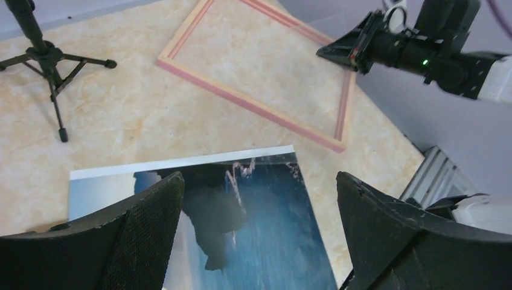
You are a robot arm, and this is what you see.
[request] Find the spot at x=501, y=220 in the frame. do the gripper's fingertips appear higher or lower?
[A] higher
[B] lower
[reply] [A]
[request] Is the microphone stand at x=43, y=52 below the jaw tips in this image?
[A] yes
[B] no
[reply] [B]
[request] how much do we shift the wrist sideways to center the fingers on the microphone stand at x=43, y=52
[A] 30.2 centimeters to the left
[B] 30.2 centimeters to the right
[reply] [A]
